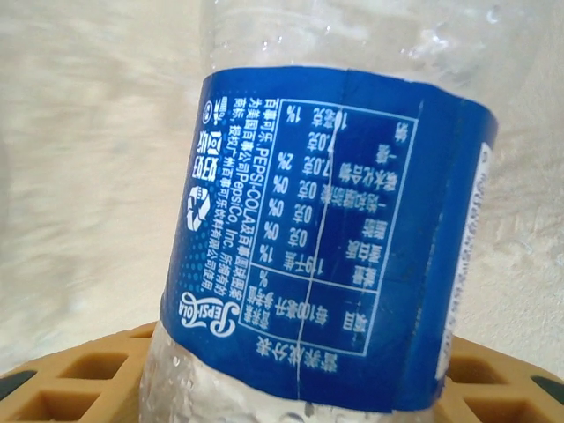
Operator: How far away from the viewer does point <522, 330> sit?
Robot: 0.145 m
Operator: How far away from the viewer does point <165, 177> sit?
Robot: 0.202 m
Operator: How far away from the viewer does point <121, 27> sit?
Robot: 0.225 m
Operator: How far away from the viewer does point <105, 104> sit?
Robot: 0.221 m
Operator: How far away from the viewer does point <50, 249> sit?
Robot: 0.218 m
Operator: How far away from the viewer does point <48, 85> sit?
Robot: 0.236 m
